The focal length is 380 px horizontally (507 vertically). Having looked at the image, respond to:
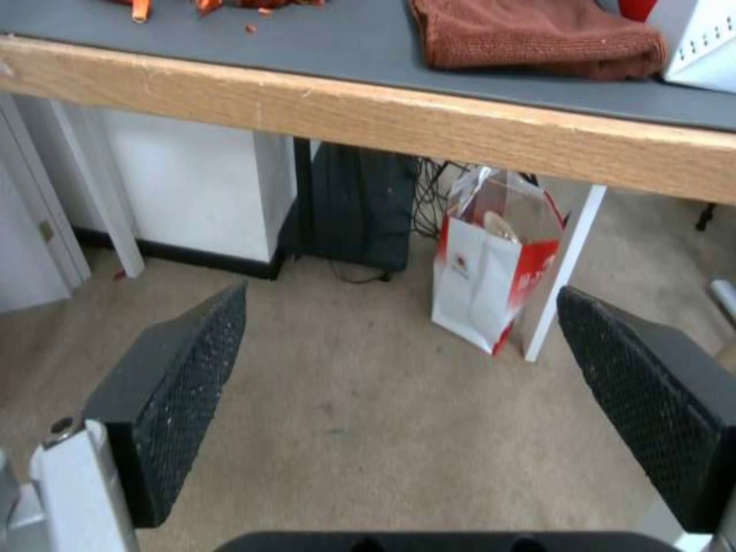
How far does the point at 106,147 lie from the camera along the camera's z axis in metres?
1.079

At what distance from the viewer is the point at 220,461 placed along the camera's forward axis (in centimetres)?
85.2

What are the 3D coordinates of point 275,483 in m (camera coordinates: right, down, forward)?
(-0.208, 0.343, 0.830)

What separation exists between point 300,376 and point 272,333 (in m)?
0.150

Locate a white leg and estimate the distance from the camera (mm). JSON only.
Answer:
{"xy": [564, 267], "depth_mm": 964}

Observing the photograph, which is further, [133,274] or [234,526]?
[133,274]

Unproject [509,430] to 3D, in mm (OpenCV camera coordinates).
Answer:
(366, 296, 964)

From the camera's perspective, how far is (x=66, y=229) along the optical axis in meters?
1.109

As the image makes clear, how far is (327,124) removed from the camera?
20.8 cm

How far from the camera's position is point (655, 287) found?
1.298 metres

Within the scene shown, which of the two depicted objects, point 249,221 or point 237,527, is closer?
point 237,527

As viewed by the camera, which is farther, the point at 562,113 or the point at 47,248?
the point at 47,248

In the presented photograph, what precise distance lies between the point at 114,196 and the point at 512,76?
1243 mm

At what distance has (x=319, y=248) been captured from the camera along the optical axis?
4.086ft

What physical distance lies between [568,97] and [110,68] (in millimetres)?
261

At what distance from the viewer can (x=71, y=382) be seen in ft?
3.151

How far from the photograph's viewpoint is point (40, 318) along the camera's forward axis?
42.87 inches

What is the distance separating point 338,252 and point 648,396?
1.164 meters
